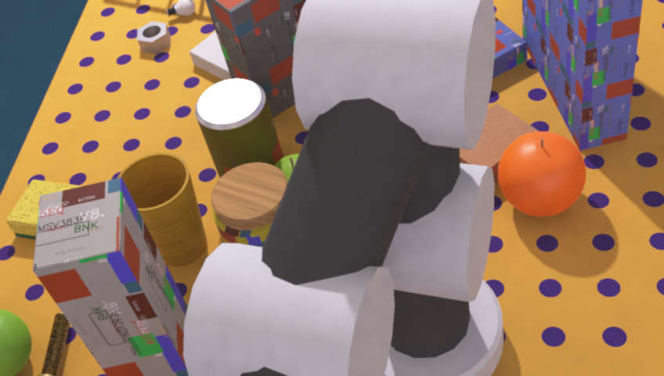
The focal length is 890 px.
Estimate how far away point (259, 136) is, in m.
0.907
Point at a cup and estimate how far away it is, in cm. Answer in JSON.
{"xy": [172, 216], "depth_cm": 84.9}
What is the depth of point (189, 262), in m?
0.914
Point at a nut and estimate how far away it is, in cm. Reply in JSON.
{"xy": [153, 37], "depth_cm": 114.7}
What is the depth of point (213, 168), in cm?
100.2
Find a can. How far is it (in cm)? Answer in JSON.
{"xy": [237, 125], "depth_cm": 88.4}
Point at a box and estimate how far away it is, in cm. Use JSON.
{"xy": [110, 280], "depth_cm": 68.3}
